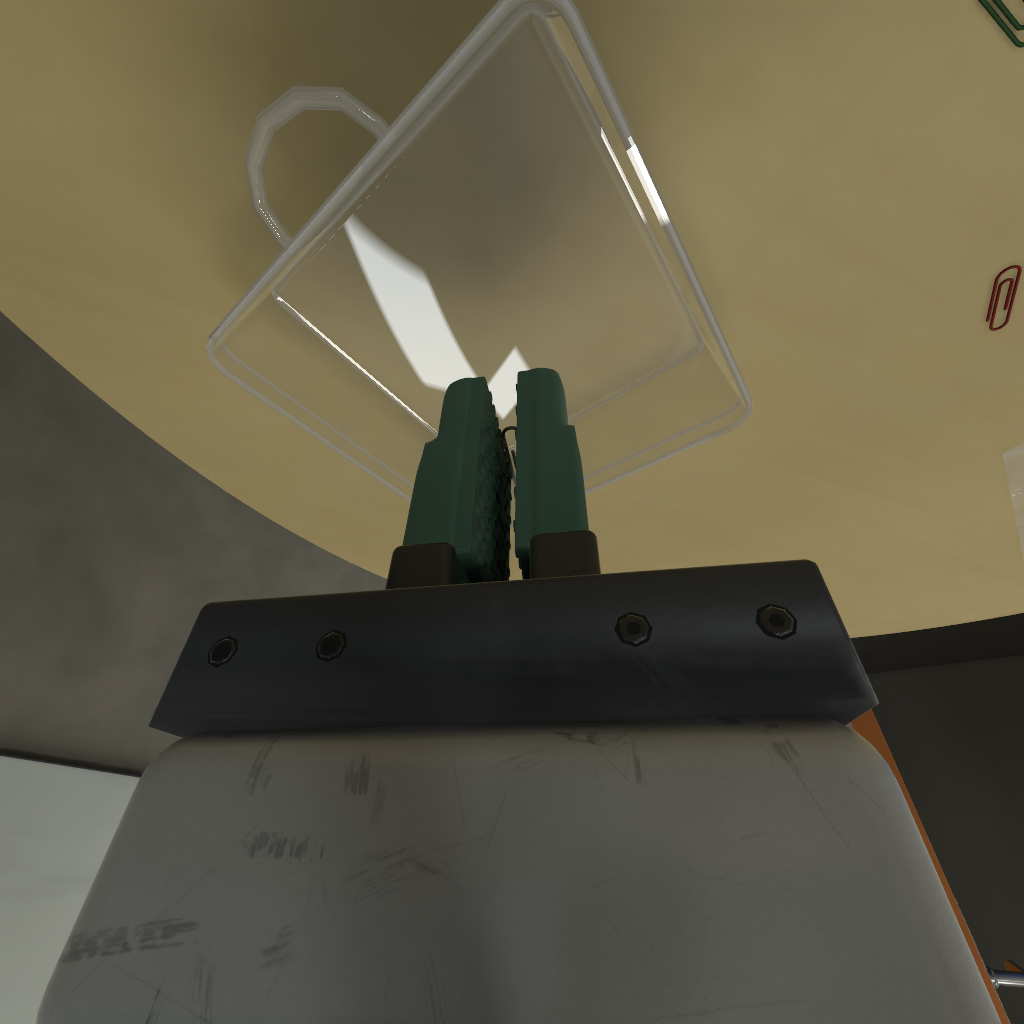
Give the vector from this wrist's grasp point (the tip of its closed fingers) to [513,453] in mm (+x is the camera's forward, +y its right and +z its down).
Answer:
(6, 0, 6)

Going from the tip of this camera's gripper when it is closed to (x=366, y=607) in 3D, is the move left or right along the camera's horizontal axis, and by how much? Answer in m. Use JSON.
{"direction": "left", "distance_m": 0.023}

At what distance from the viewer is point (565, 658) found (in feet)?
0.201

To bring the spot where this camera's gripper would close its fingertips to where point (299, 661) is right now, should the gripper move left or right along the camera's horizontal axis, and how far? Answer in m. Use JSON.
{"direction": "left", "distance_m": 0.031}

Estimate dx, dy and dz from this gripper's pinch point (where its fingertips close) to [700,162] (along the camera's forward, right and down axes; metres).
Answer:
(0.016, 0.058, -0.086)

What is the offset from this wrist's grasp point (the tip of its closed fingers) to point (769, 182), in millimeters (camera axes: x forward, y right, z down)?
(20, 82, -83)

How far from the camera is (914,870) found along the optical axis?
0.043 metres

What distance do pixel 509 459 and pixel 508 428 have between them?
1.2cm

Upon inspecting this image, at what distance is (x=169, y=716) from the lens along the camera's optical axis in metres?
0.066

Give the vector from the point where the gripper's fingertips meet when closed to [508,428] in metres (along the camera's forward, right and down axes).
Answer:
(-0.002, -0.002, 0.000)

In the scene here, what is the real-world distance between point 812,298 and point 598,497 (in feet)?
0.448

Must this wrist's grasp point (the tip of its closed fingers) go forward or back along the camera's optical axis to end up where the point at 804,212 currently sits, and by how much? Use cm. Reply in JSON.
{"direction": "forward", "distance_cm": 2.7}

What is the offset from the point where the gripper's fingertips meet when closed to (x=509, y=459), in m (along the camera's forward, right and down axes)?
(0.008, -0.001, 0.007)

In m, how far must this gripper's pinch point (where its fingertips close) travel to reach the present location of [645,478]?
0.151

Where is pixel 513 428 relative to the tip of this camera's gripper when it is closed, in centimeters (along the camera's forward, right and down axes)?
(-0.2, 0.0, 0.0)

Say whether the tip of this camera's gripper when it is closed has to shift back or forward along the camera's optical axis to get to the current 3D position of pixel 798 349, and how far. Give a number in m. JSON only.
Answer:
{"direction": "forward", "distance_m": 0.067}

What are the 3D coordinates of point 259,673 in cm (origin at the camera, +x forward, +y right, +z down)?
(6.8, -3.7, 2.3)

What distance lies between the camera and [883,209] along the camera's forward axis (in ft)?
0.508

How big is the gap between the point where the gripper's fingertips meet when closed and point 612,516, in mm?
172

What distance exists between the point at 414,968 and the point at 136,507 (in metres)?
0.608
